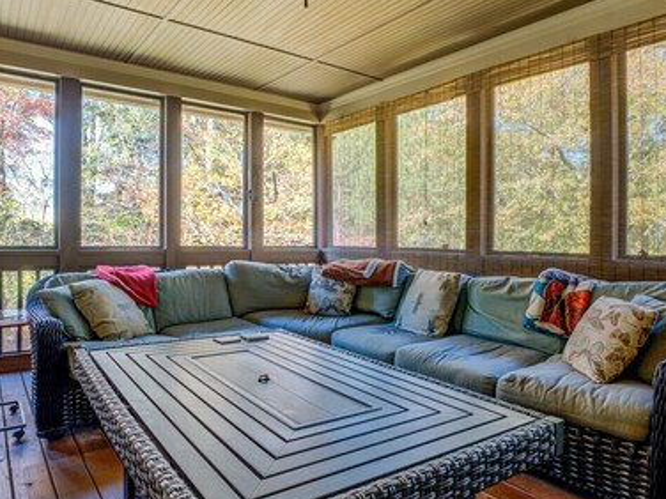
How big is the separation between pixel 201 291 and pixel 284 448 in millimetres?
2924

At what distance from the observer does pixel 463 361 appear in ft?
8.84

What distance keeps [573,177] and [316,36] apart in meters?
2.23

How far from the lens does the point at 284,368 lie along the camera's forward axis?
203cm

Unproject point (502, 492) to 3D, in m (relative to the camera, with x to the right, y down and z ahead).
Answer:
(0.78, 1.12, 2.29)

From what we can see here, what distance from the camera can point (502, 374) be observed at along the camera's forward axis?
2.47 meters

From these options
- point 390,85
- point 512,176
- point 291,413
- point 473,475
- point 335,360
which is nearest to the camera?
point 473,475

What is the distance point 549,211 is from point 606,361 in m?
1.49

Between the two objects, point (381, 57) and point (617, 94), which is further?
point (381, 57)

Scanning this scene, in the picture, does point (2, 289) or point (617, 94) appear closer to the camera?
point (617, 94)

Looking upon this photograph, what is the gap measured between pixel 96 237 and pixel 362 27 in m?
2.93

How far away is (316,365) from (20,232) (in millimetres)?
3299

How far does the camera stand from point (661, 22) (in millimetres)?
2905

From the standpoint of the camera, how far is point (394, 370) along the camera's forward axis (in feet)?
6.61

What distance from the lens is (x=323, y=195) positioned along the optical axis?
18.7ft

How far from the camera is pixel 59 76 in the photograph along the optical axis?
420cm

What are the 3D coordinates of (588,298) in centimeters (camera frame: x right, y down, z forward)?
(143, 27, 273)

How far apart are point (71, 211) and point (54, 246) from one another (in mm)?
337

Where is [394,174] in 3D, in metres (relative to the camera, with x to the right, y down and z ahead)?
(0.60, -0.74, 4.79)

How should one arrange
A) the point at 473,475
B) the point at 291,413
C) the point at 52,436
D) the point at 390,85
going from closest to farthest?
the point at 473,475 → the point at 291,413 → the point at 52,436 → the point at 390,85

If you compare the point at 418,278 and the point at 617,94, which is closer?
the point at 617,94

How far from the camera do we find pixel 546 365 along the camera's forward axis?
254 centimetres

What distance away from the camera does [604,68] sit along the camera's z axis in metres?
3.16
